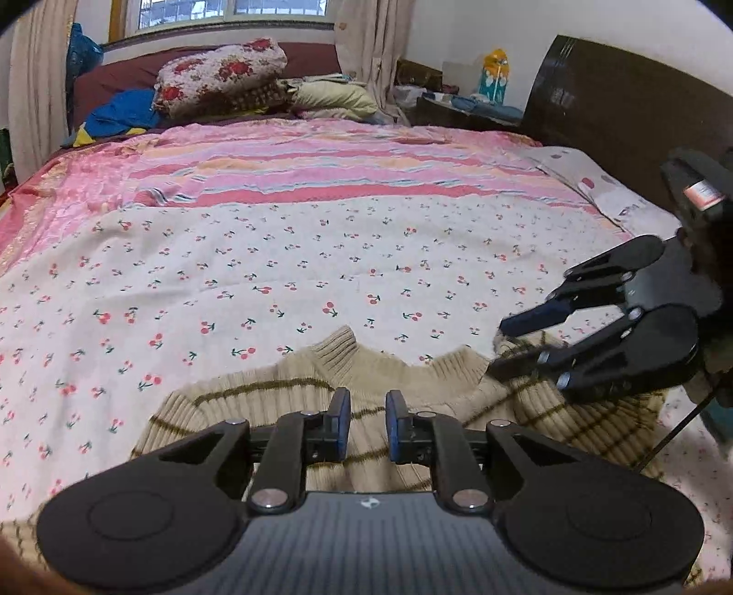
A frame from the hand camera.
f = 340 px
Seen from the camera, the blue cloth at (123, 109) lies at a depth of 1068 mm.
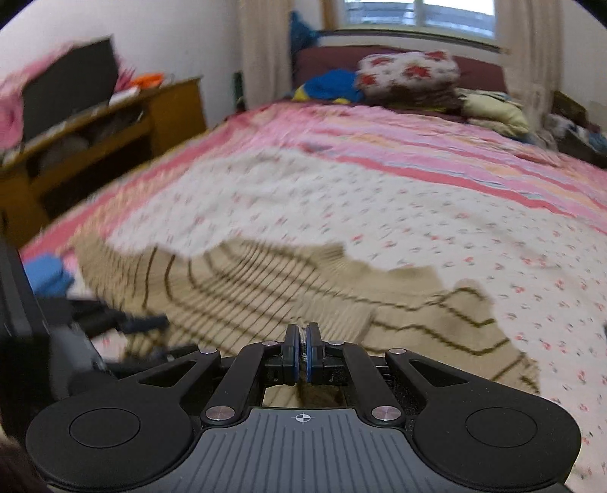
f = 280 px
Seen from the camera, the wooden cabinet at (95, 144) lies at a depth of 858 mm.
